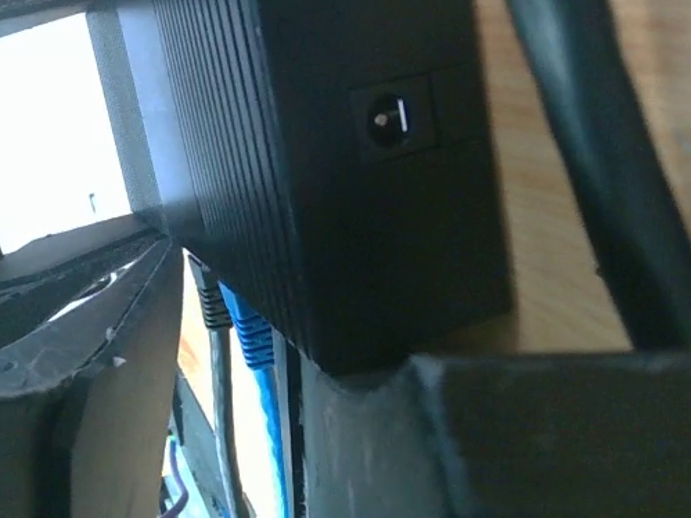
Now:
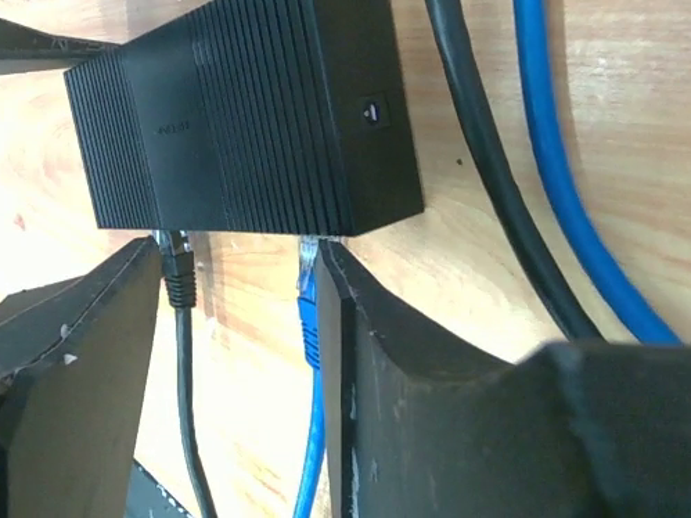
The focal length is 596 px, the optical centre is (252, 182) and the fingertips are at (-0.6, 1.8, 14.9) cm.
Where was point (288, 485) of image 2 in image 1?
out of view
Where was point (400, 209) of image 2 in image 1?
[449, 312]
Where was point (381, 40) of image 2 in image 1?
out of view
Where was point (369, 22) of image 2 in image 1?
out of view
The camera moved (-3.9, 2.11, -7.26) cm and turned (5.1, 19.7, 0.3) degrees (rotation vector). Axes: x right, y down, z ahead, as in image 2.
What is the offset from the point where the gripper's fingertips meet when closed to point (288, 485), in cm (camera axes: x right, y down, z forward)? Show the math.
Match in image 1: out of view, so can't triangulate
Estimated depth ~ 22.9 cm
Right of the camera = (x - centre x) * depth / focal length = (288 - 252) * 22.9 / 596 = 1.4 cm
Down from the camera = (y - centre y) * depth / focal length = (485 - 182) * 22.9 / 596 = 11.6 cm
Offset = (right, down, depth) - fingertips = (1.4, 11.6, 22.9) - (-0.6, 1.8, 14.9) = (2.0, 9.8, 8.0) cm
Between the fingers? no
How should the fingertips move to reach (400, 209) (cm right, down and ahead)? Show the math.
Match in image 1: (449, 312)
Lens distortion: small
Corrected for the turn = (449, 312) rotated by (-5.1, -19.7, -0.3) degrees = (240, 361)
Shift in x = 240 - 400 = -160 px
Pixels from centre = 240 - 252 = -12 px
Depth = (focal length * move right - pixels from centre * move ahead) / shift = (596 * (-3.9) - (-12) * (-7.26)) / (-160) = (-2324.4 - 87.12) / (-160) = -2411.52 / (-160) = 15.1 cm
Right of the camera = (x - centre x) * depth / focal length = (400 - 252) * 15.1 / 596 = 3.7 cm
Down from the camera = (y - centre y) * depth / focal length = (209 - 182) * 15.1 / 596 = 0.7 cm
Offset = (right, down, depth) - fingertips = (3.7, 0.7, 15.1) - (-0.6, 1.8, 14.9) = (4.3, -1.1, 0.2) cm
Between the fingers? maybe
